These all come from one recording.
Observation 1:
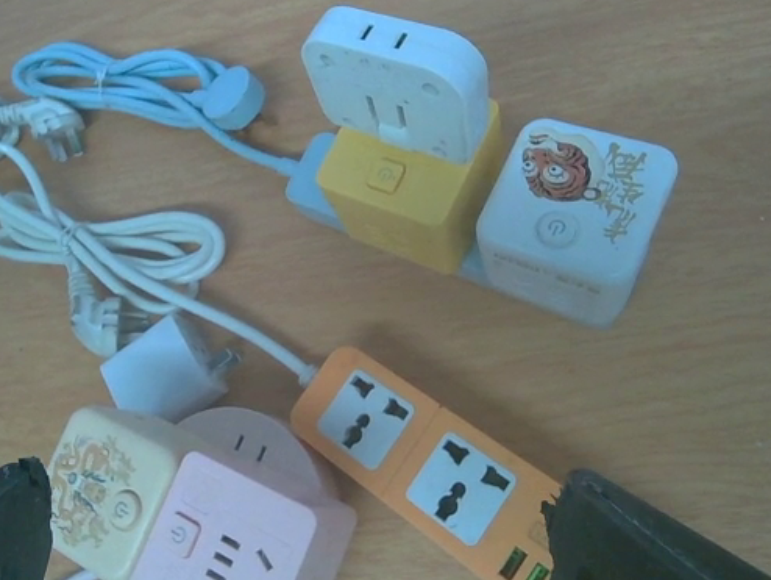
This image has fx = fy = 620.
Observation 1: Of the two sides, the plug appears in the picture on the left.
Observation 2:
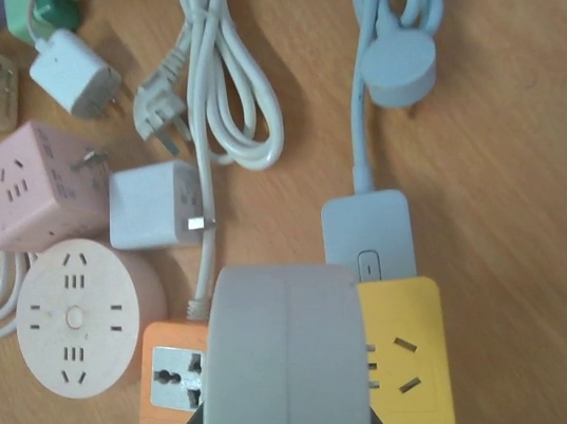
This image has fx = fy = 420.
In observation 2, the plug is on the left.
